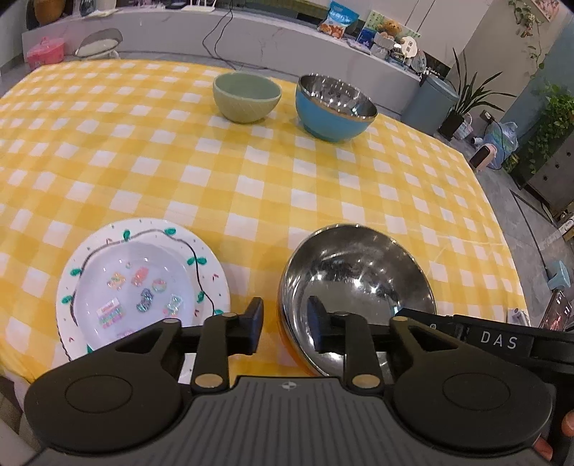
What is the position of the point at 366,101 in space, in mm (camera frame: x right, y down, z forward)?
(125, -221, 375)

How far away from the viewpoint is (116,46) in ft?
2.958

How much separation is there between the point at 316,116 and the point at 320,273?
23.0 centimetres

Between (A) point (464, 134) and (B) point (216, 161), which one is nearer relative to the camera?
(B) point (216, 161)

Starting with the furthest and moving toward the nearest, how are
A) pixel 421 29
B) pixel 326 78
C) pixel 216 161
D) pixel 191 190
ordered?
1. pixel 421 29
2. pixel 326 78
3. pixel 216 161
4. pixel 191 190

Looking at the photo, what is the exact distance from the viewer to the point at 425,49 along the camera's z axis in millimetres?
1347

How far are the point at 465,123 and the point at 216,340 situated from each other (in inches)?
92.32

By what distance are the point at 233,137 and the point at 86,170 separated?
0.194 meters

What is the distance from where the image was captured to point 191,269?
0.668ft

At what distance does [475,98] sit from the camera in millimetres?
1417

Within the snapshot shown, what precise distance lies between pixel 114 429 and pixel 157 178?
27.1 cm

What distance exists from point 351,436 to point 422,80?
1841 mm

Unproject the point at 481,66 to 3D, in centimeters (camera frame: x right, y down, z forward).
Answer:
(145.0, -129.8, 127.9)

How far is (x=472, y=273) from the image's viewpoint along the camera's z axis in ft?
1.094

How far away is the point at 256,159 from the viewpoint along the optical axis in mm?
320

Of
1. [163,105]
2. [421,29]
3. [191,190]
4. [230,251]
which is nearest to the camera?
[230,251]

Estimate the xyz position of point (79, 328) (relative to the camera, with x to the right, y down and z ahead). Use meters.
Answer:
(-0.155, 0.066, 0.147)

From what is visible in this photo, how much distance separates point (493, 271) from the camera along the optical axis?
356 millimetres

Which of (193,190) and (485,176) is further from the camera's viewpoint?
(485,176)

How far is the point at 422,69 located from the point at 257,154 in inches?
70.75

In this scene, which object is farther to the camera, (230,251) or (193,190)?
(193,190)

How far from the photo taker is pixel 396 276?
0.209 m

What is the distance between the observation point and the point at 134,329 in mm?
164
